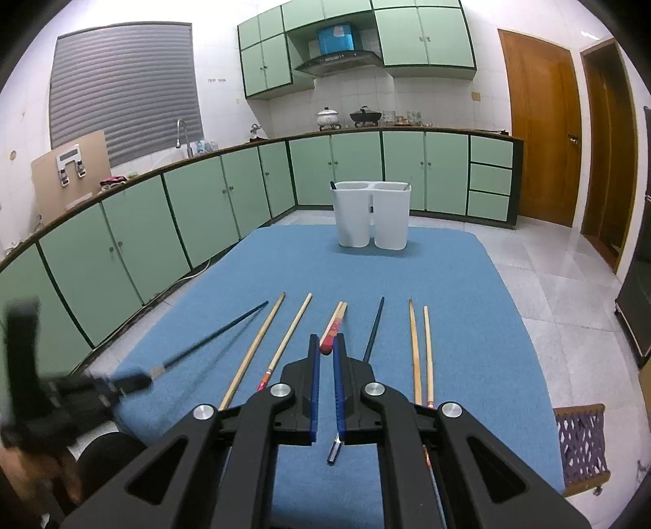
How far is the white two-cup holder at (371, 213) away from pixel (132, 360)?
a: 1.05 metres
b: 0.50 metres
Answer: b
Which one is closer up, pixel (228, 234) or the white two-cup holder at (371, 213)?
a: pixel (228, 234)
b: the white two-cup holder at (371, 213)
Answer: b
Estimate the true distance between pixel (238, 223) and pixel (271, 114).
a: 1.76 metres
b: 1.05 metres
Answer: a
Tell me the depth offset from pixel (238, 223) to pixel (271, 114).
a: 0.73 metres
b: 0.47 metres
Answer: a
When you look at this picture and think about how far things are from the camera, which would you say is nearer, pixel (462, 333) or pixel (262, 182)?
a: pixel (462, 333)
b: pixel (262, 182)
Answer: a
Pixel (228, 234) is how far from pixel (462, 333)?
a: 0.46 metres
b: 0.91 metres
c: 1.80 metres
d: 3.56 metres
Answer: c
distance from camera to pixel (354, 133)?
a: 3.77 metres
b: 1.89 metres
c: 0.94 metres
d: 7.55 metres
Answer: b
